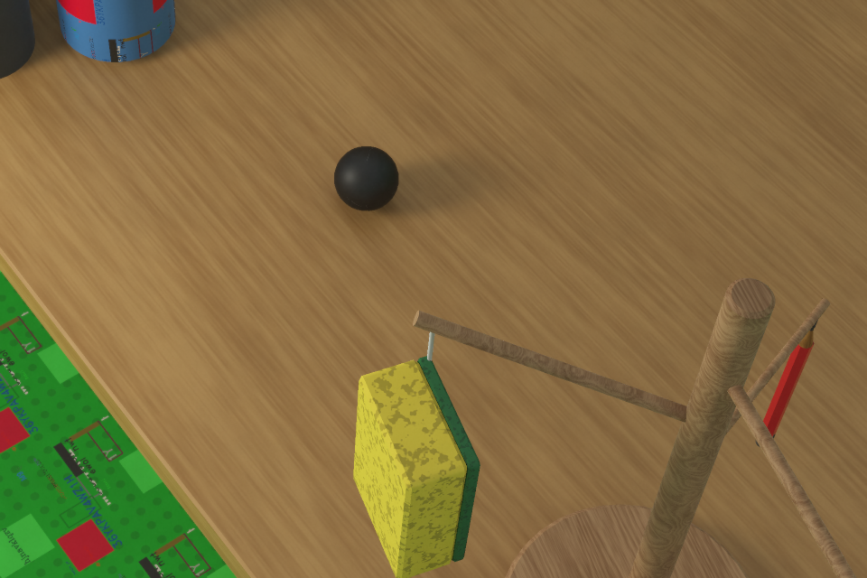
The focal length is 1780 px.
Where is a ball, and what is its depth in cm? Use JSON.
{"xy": [366, 178], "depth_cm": 115.2}
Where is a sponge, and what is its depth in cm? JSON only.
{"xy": [414, 467], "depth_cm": 78.9}
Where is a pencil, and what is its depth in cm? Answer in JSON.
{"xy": [787, 383], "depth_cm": 96.6}
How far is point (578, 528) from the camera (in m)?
1.042
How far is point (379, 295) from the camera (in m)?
1.146
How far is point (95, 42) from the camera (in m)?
1.224
